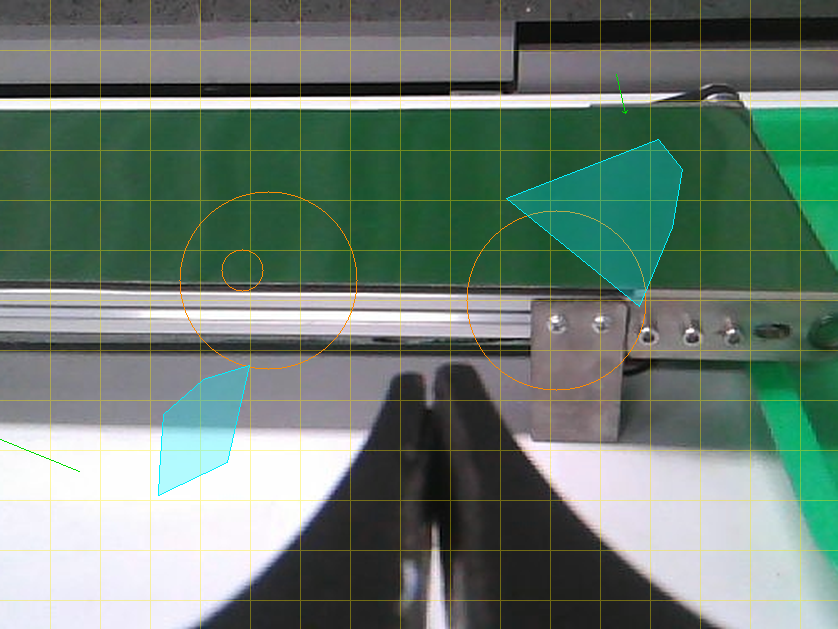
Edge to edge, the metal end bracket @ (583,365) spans 3.3 centimeters.
